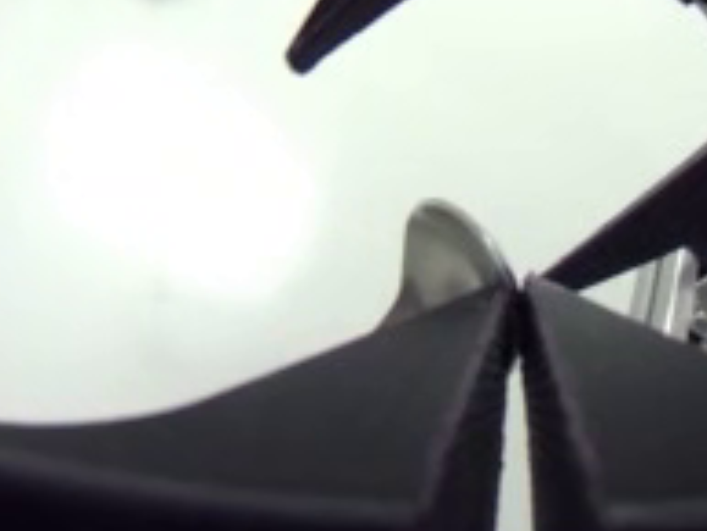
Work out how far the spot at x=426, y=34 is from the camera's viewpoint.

approx. 47.6 centimeters

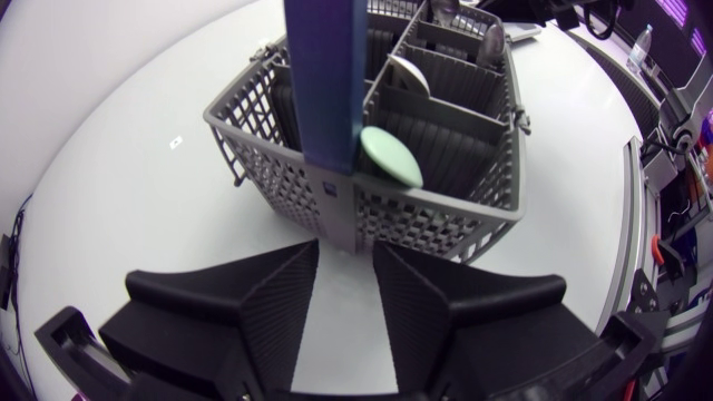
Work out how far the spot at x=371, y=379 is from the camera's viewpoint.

approx. 14.0 centimeters

